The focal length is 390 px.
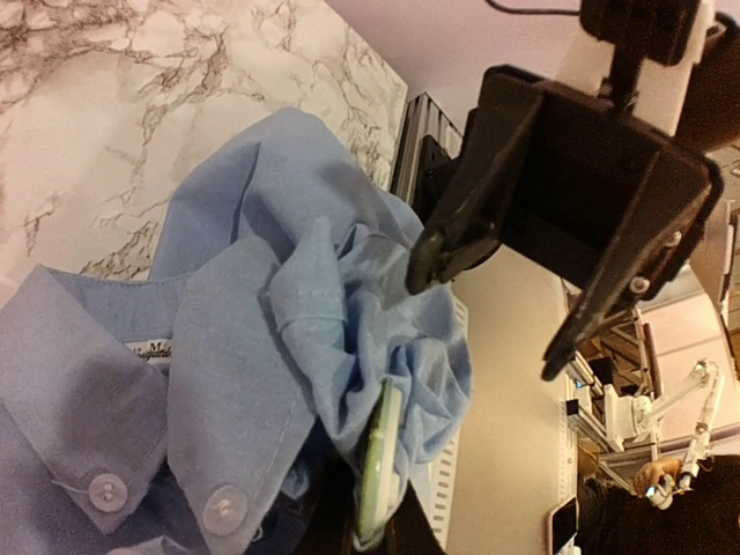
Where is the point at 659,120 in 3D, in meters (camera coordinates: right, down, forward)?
(0.104, -0.054, 0.107)

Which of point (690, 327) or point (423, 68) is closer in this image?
point (423, 68)

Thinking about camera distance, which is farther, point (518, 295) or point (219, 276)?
point (518, 295)

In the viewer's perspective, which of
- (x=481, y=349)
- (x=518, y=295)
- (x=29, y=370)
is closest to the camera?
(x=29, y=370)

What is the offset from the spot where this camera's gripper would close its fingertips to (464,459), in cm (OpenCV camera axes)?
(9.7, 13.5, 26.5)

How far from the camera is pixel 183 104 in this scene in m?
0.230

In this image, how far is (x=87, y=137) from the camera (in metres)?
0.174

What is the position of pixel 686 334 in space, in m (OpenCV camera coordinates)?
(2.758, 0.539, 2.611)

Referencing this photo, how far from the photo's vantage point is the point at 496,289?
0.534 m

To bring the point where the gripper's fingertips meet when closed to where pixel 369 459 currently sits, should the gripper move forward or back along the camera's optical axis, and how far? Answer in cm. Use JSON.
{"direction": "back", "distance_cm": 2.3}

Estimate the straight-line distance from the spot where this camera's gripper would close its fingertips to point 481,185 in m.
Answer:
0.080

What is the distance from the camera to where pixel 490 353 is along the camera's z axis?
0.462 meters

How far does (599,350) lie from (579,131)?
3.424 meters

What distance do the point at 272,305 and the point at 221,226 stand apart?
11.1 centimetres

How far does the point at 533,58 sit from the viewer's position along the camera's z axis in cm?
50.5

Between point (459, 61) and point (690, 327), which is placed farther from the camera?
point (690, 327)

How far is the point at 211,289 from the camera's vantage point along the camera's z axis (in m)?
0.096

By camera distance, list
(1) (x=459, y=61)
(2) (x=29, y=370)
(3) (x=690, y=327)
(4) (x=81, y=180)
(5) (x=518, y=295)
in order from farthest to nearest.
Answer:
(3) (x=690, y=327)
(5) (x=518, y=295)
(1) (x=459, y=61)
(4) (x=81, y=180)
(2) (x=29, y=370)

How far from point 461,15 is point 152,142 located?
46.5cm

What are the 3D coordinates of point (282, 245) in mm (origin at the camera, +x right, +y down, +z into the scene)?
(-24, -8, 110)

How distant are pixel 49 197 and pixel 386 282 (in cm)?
17.8

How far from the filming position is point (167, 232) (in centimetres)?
18.8

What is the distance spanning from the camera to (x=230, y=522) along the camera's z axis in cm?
6.6

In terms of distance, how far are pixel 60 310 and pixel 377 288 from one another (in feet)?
0.365

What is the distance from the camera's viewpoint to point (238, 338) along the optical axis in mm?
87

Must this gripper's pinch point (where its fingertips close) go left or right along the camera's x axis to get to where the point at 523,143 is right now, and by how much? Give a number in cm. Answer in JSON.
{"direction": "right", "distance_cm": 4.8}

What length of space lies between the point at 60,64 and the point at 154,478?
234 mm
